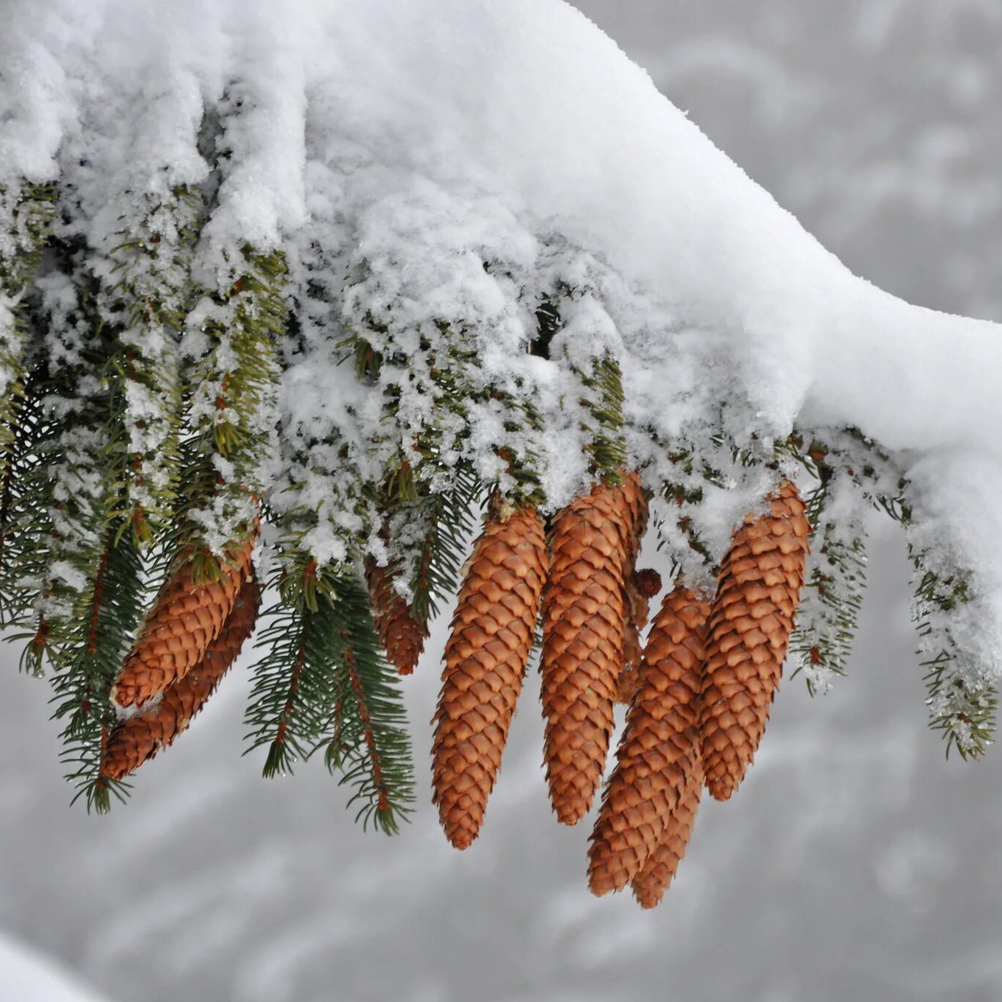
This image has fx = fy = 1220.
Q1. Roughly how long would you say the brown pine cone at 485,666 is?
A1. About 126 millimetres.

Q2. Length of the pine cone at 585,640 (longest side)?
A2. About 127 millimetres.

Q3. Measure the brown pine cone at 485,666 to the pine cone at 585,640, straight line.
A3. About 38 millimetres.

Q4. Please report the distance between the lens and the brown pine cone at 485,666.
A4. About 448 millimetres.

